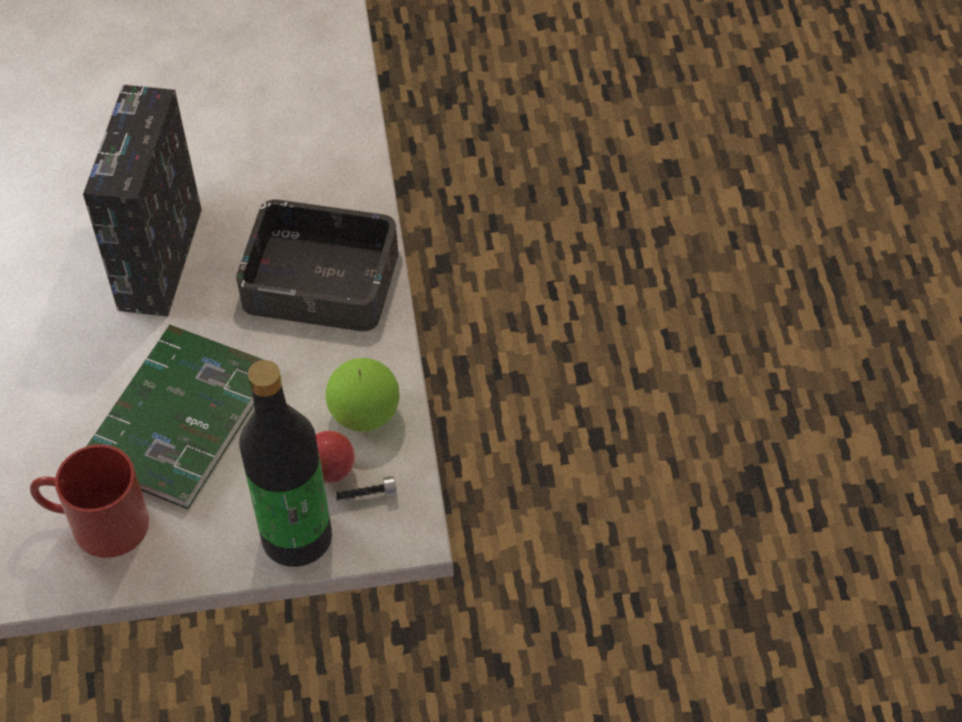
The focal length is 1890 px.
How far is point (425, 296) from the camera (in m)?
3.383
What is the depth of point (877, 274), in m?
3.389
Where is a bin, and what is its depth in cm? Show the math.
Position in the image: (318, 265)
Opposite edges: (243, 253), (392, 275)
Span in the image = sqrt((392 - 243)^2 + (275 - 253)^2) = 151 px
Physical span: about 17.3 cm
Depth = focal length * physical span / span in the image = 1890 * 17.3 / 151 = 216.5 cm
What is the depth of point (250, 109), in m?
2.374
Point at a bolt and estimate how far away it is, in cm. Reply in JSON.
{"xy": [371, 490], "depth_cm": 202.8}
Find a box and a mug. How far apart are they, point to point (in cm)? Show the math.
Box: at (144, 199), depth: about 204.1 cm
Mug: at (98, 488), depth: about 203.4 cm
Gap across the image: about 31.4 cm
Depth gap = 204.1 - 203.4 = 0.7 cm
Total distance = sqrt(gap across the image^2 + depth gap^2) = sqrt(31.4^2 + 0.7^2) = 31.4 cm
